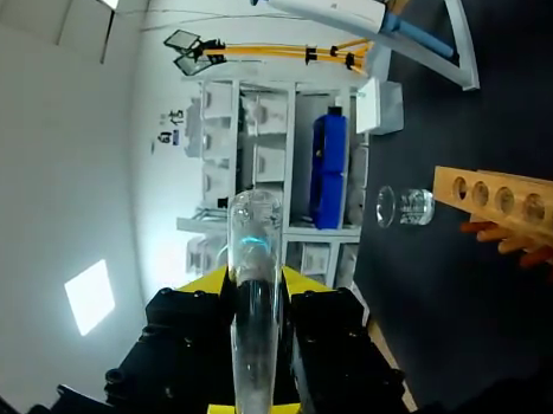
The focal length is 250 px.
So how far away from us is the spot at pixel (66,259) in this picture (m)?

1.493 metres

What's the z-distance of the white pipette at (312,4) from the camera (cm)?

15.8 centimetres

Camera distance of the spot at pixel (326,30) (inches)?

78.3 inches

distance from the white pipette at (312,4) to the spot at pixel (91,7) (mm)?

2377 millimetres

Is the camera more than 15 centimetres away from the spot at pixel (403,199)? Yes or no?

yes

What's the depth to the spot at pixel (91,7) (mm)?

1143 millimetres

